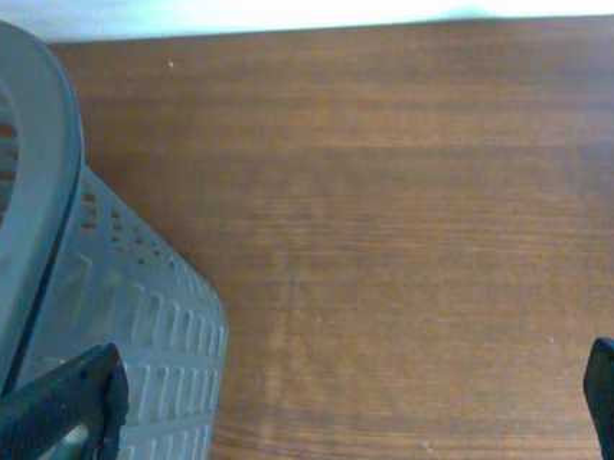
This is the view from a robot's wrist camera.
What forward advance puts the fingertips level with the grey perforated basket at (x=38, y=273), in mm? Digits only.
45

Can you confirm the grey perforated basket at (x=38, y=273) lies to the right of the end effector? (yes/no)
No

